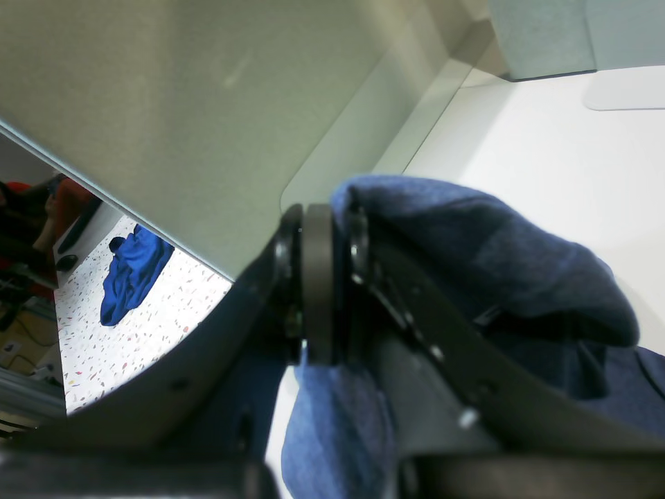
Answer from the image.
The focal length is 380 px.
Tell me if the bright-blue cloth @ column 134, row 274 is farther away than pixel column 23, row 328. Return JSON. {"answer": false}
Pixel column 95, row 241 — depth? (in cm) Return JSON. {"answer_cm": 120.7}
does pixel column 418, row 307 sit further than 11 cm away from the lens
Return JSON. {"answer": false}
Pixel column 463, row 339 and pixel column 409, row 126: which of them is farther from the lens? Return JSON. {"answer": "pixel column 409, row 126"}
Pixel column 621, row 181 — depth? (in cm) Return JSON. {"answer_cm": 32.5}
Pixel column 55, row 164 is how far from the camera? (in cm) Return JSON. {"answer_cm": 33.7}
